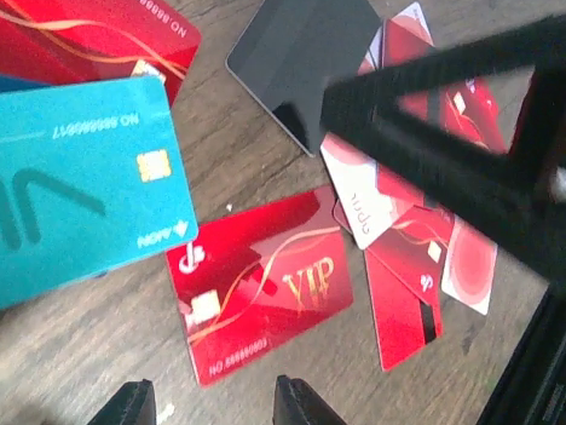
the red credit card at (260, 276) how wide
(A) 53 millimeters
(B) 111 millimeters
A

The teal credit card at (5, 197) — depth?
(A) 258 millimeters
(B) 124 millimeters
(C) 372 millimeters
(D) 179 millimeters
B

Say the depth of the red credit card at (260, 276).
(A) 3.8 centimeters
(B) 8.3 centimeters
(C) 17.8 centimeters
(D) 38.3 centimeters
C

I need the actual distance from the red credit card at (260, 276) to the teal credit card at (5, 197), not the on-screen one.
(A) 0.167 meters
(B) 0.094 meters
B

